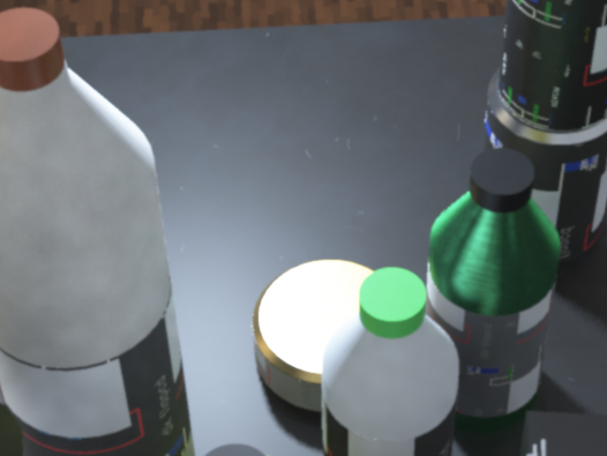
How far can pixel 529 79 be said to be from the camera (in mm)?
835

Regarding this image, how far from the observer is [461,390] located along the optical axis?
84.2 cm

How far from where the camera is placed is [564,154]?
864 millimetres

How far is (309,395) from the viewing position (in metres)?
0.86

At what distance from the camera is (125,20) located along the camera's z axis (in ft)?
7.24

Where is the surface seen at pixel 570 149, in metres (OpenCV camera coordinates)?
(0.143, -0.042, 0.862)

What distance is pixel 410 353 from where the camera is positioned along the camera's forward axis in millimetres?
722

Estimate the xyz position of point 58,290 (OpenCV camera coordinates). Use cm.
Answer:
(-10.1, 2.6, 66.9)

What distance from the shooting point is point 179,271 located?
94.5 centimetres

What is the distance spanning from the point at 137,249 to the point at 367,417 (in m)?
0.14

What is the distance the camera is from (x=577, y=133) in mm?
858
